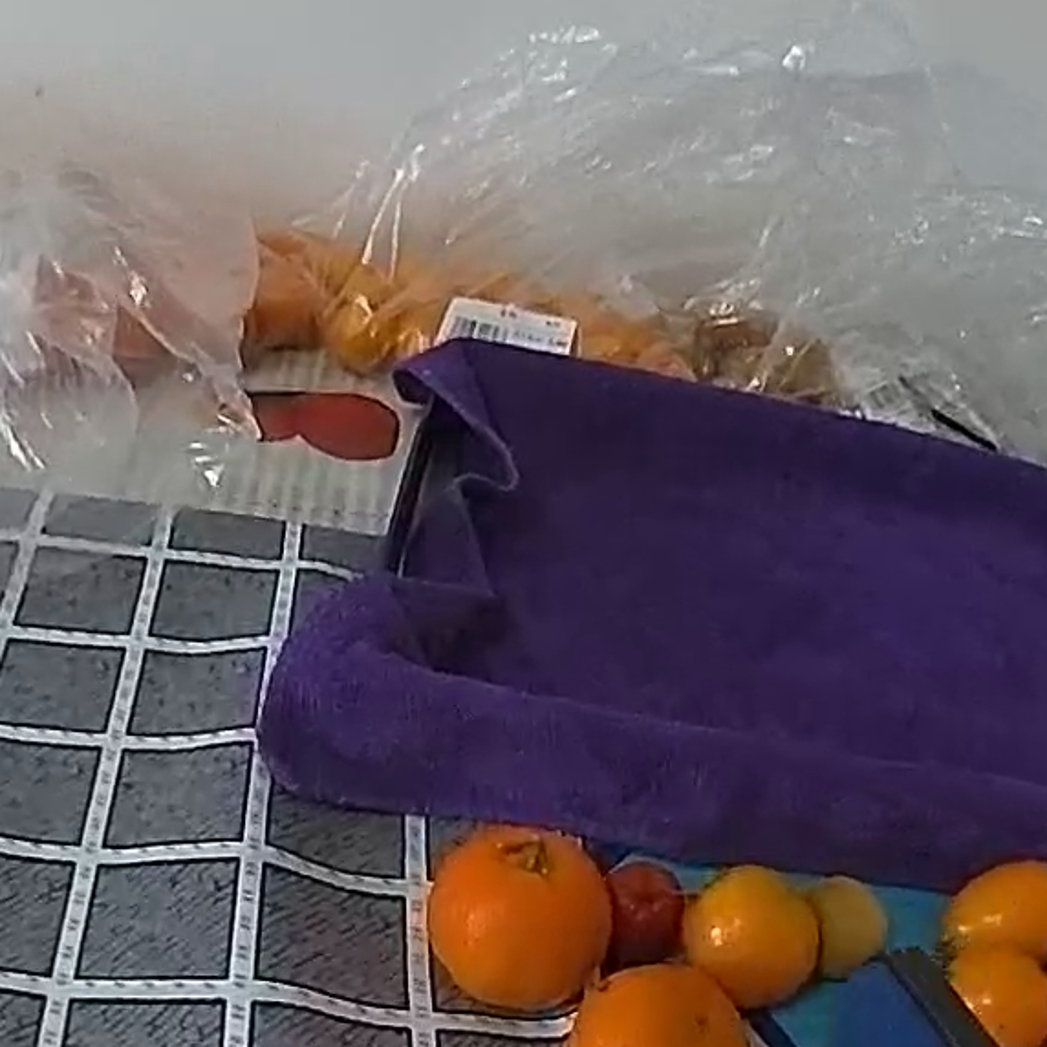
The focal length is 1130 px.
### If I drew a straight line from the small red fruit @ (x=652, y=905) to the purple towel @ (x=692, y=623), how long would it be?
0.131 m

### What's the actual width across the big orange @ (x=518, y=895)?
0.041 m

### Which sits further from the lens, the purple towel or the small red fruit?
The purple towel

